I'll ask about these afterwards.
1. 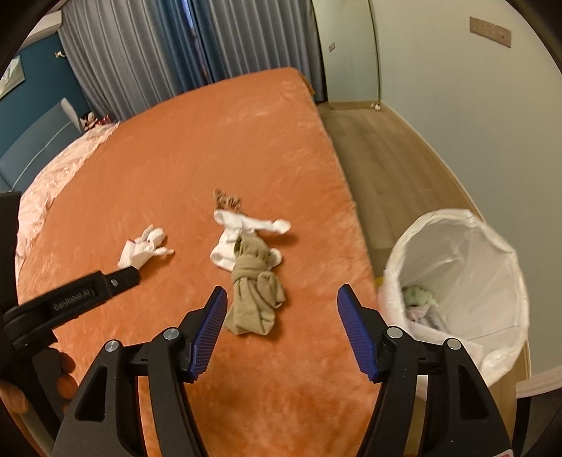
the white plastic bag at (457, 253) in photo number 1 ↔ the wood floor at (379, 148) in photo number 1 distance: 114 centimetres
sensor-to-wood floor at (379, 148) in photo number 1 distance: 120 centimetres
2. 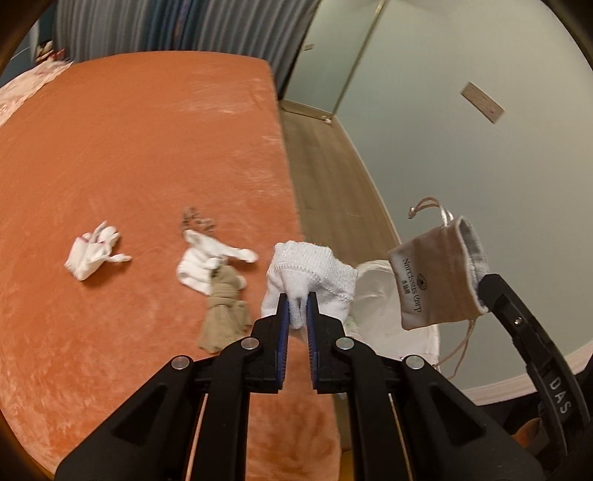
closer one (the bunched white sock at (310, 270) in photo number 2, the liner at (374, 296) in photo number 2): the bunched white sock
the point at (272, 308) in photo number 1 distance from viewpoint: 23 centimetres
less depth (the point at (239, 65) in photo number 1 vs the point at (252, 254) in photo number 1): the point at (252, 254) in photo number 1
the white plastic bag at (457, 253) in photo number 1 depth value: 28 centimetres
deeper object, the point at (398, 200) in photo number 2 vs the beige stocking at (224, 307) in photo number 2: the point at (398, 200) in photo number 2
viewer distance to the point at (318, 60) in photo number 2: 144 centimetres
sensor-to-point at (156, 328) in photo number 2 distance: 24 centimetres
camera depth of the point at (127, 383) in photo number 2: 19 centimetres
